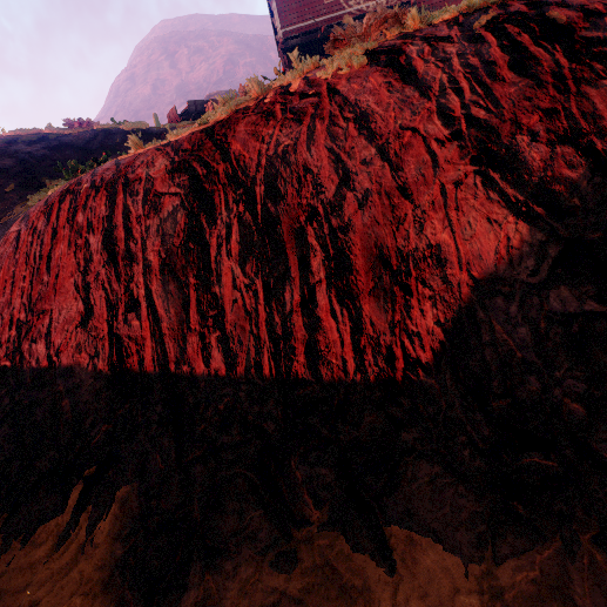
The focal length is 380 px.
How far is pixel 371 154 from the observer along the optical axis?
14.0 ft

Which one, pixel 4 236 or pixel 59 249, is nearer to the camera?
pixel 59 249

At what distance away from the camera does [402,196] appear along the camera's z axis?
159 inches

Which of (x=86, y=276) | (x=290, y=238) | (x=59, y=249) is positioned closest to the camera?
(x=290, y=238)

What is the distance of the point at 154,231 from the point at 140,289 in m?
0.77

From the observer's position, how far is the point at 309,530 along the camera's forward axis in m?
3.18

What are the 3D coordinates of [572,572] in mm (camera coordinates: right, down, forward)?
(1684, 1690, 2520)

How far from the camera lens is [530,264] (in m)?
3.60

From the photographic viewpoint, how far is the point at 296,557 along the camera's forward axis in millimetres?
3027

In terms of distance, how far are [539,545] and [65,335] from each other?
5.60 meters

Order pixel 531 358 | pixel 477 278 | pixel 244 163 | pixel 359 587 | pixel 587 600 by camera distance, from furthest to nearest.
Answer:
pixel 244 163
pixel 477 278
pixel 531 358
pixel 359 587
pixel 587 600

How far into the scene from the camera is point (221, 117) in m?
6.11

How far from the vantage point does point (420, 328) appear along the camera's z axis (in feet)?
12.5

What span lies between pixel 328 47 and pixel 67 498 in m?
8.31

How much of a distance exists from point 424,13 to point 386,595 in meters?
7.30

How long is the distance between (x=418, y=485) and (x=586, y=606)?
115 cm

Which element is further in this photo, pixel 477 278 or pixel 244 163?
pixel 244 163

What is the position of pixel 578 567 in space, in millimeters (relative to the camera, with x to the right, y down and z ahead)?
(1727, 1666, 2531)

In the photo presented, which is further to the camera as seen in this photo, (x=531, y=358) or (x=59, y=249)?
(x=59, y=249)

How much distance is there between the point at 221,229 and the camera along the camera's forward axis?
4.60 m

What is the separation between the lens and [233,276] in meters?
4.45

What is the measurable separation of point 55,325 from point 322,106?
4.77m

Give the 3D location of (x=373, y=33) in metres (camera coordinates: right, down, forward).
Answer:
(1.19, -4.63, 6.48)
